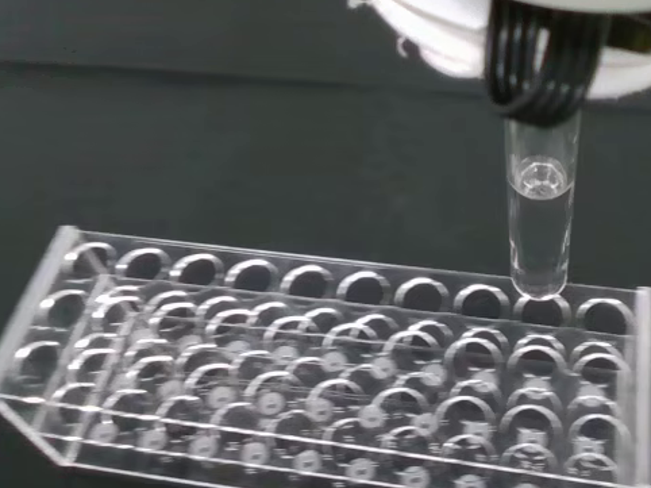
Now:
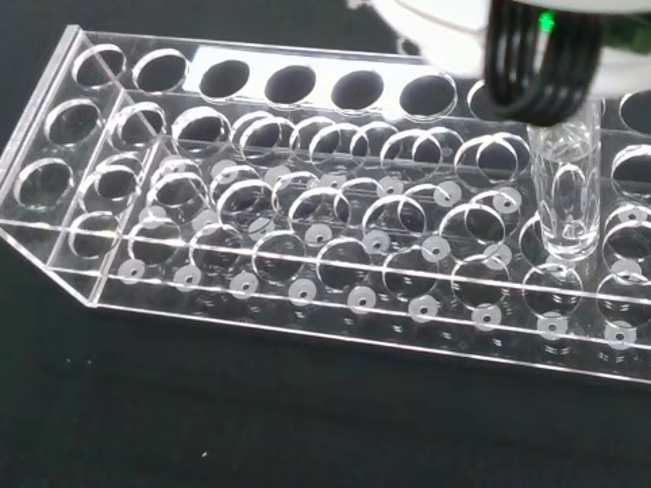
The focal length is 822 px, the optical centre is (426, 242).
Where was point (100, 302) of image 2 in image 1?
[74, 461]
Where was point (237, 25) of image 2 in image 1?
[207, 216]
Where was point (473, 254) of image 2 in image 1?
[403, 424]
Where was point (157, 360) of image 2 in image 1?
out of view
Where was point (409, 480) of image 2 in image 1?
out of view
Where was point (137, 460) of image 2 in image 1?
out of view
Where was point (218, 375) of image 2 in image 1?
out of view
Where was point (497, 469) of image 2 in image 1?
out of view
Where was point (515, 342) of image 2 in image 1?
out of view
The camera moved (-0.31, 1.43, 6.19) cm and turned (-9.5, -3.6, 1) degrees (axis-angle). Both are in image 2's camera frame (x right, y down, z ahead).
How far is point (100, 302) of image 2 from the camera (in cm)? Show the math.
Same point in image 1: (74, 461)
Lens distortion: small
Without the rotation = (74, 461) rotated by (9.5, 3.6, -1) degrees = (145, 322)
Disparity in x = 145 - 100 = 45 px
Pixels from centre = 145 - 426 = -281 px
Depth = (focal length * move right - pixels from centre * move ahead) / disparity = (822 * (-0.31) - (-281) * 6.19) / 45 = (-254.82 - (-1739.39)) / 45 = 1484.57 / 45 = 33.0 cm
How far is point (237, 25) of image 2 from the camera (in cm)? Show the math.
Same point in image 1: (207, 216)
Lens distortion: small
Without the rotation = (207, 216) rotated by (9.5, 3.6, -1) degrees = (256, 82)
Disparity in y = 82 - 25 = 57 px
Pixels from centre = 82 - 242 = -160 px
Depth = (focal length * move down - pixels from centre * move ahead) / disparity = (822 * 1.43 - (-160) * 6.19) / 57 = (1175.46 - (-990.4)) / 57 = 2165.86 / 57 = 38.0 cm
